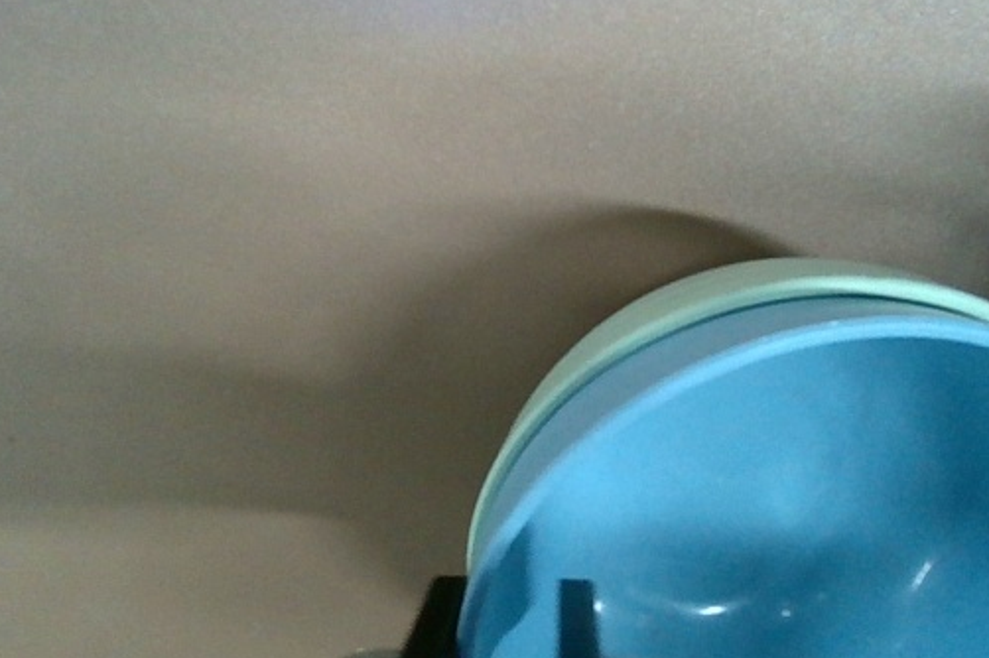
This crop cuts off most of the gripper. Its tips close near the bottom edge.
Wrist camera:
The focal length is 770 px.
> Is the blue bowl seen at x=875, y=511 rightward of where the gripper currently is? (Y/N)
Y
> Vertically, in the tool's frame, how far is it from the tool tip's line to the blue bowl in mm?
23 mm up
